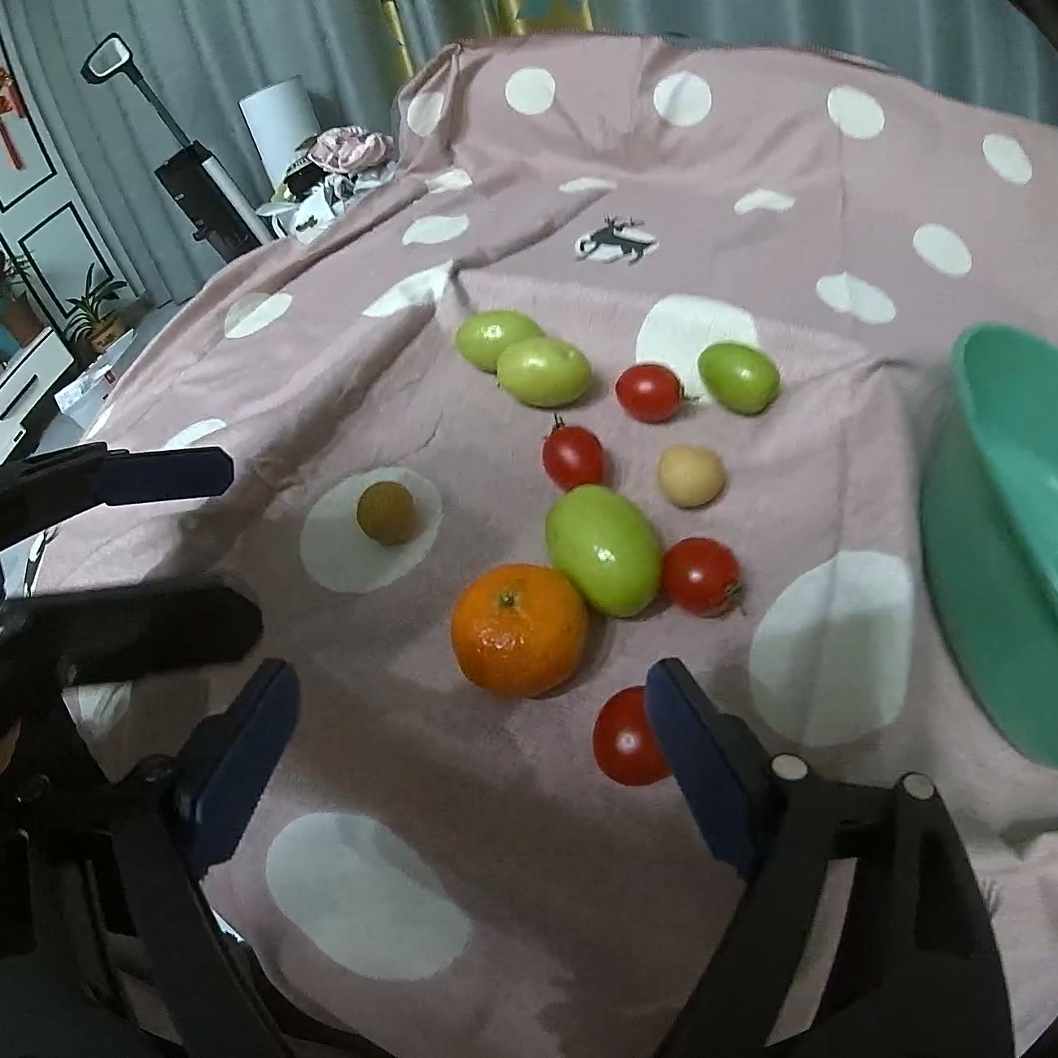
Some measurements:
Prompt: Is the orange at (518, 631) supposed to come closer to the camera or go farther from the camera to get to the spotted cloth at (762, 204)?
Response: farther

Prompt: Is the orange at (518, 631) located up or down from the spotted cloth at (762, 204), as seen in the picture?
Response: down

Prompt: which way does the spotted cloth at (762, 204) need to move to get to the orange at (518, 631)? left or right?
Response: left

Prompt: Is the green fruit at (604, 550) farther from or closer to the camera than the spotted cloth at (762, 204)? State which.
Response: closer

Prompt: Is the 80mm finger gap wide enough to fit the orange at (518, 631)?
Response: yes

Prompt: The spotted cloth at (762, 204) stays where it is. Does the green fruit at (604, 550) need to move up or down in the image to get there?
Response: up

